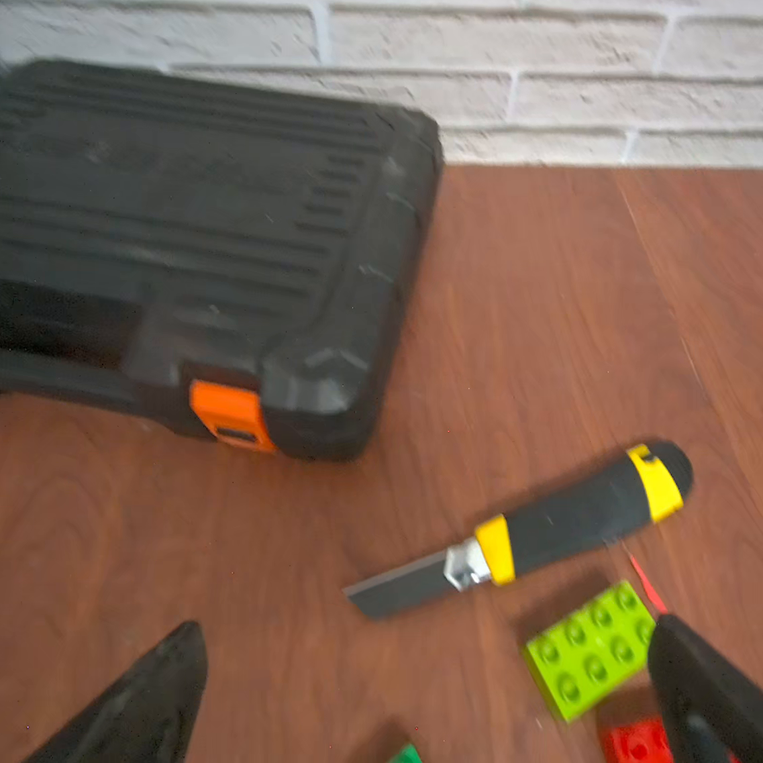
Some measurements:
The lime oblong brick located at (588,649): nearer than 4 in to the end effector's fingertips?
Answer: No
